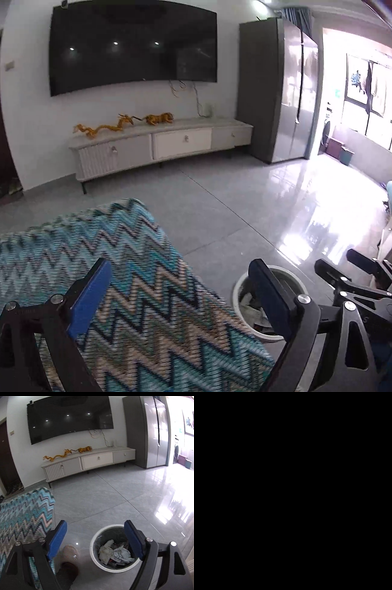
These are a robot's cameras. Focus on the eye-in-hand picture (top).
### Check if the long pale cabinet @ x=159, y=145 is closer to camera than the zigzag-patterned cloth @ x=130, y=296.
Nope.

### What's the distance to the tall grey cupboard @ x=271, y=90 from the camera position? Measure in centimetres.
158.5 cm.

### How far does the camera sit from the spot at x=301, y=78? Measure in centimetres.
154.2 cm.

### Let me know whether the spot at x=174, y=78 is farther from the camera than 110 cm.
Yep.

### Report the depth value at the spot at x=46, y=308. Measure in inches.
1.9 in.

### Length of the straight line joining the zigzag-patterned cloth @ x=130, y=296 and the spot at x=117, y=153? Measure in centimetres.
126.3 cm.

